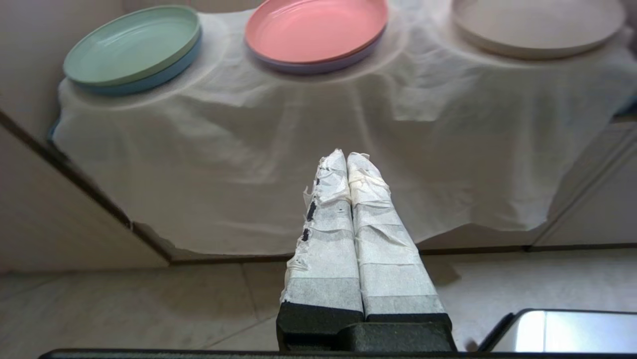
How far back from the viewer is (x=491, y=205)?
1.505 feet

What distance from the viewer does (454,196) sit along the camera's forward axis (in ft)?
1.487

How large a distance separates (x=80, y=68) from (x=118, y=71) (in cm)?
5.1

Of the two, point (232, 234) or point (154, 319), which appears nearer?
point (232, 234)

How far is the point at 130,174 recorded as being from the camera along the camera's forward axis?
434 millimetres

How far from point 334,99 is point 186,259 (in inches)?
23.02

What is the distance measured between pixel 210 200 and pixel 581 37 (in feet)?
1.649

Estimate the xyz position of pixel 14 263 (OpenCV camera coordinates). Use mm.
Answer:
(-743, 192, 778)

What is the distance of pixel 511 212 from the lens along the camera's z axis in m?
0.467

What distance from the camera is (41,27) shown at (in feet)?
1.467

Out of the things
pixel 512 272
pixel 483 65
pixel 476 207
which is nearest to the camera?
pixel 483 65

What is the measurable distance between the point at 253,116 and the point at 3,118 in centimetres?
31.6

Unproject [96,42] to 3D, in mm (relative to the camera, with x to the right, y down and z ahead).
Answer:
(-324, -206, 464)

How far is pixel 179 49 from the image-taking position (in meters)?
0.412

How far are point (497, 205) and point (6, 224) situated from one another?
876 mm

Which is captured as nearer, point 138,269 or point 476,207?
point 476,207

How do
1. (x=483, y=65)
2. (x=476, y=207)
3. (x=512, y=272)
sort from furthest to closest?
(x=512, y=272), (x=476, y=207), (x=483, y=65)

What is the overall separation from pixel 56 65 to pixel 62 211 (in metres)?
0.257

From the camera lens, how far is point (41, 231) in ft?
2.085

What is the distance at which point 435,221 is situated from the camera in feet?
1.623

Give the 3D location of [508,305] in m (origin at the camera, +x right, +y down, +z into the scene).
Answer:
(0.397, 0.253, 0.673)

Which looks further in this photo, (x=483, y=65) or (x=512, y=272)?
(x=512, y=272)

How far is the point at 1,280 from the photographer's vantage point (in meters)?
0.830
